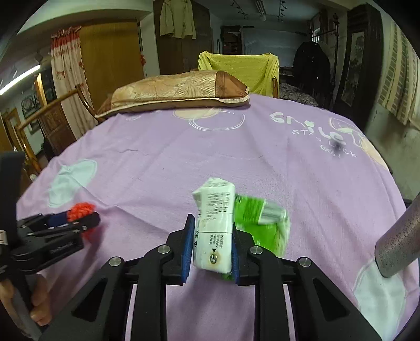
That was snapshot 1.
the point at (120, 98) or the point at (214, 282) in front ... The point at (214, 282)
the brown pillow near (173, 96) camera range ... 46.9 cm
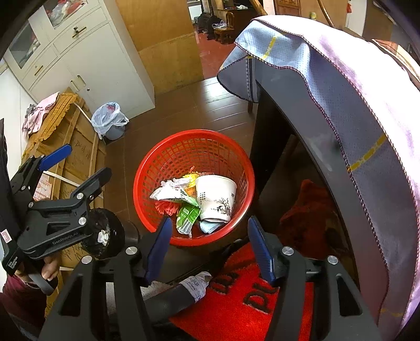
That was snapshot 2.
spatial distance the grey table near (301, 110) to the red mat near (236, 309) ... 27.1 cm
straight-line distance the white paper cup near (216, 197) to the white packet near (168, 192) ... 8.9 cm
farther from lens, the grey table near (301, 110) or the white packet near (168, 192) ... The white packet
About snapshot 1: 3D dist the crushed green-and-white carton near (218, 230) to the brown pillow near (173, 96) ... 49.6 cm
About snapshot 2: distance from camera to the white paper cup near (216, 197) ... 28.6 cm
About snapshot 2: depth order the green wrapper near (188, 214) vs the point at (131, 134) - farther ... The point at (131, 134)
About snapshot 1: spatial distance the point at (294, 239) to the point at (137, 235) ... 18.4 cm
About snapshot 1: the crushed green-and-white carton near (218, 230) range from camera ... 9.6 cm
